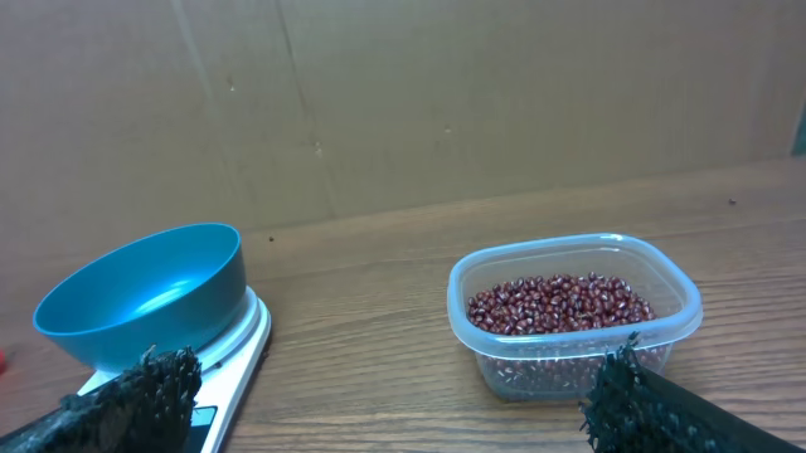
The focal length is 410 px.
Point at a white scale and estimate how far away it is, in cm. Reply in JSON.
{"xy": [231, 354], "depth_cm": 35.4}
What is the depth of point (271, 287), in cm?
49.4
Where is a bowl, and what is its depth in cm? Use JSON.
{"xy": [538, 366], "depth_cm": 25.4}
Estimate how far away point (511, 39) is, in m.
0.52
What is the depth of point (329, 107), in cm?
57.3
